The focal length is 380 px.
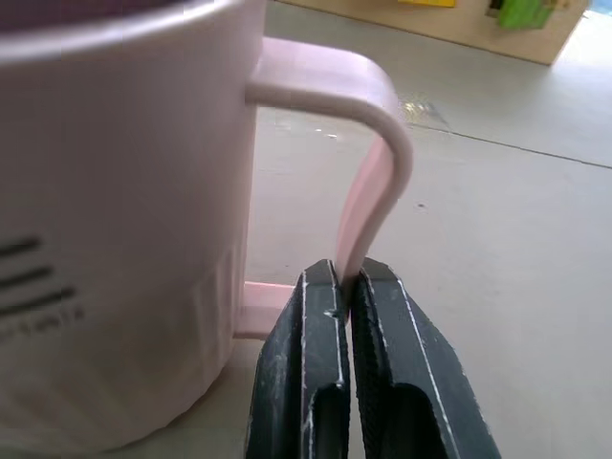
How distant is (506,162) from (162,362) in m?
0.22

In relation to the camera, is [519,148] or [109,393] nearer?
[109,393]

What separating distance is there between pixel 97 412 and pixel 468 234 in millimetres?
154

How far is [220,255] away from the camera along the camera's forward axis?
7.6 cm

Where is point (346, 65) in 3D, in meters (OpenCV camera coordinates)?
(0.008, -0.029, 0.066)

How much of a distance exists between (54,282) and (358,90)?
5.6 centimetres

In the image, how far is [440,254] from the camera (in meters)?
0.16

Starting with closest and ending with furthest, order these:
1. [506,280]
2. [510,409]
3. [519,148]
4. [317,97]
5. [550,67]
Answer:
[317,97], [510,409], [506,280], [519,148], [550,67]

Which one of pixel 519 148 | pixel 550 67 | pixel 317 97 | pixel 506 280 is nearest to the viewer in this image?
pixel 317 97

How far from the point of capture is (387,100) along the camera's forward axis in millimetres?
63

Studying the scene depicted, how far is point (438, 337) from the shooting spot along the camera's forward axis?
0.219ft

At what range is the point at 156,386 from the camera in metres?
0.08

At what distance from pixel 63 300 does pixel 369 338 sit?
0.167 feet

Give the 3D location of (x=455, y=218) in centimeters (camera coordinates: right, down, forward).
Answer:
(7.3, -0.5, 17.7)

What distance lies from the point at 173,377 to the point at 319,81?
0.07 m

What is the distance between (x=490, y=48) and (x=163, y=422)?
422mm

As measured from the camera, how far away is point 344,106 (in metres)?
0.06

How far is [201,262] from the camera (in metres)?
0.07

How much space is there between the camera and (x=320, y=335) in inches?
2.55

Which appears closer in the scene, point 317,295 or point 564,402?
point 317,295

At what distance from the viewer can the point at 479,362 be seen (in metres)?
0.13

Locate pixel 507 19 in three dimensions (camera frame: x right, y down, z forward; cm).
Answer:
(18.9, -19.2, 34.0)
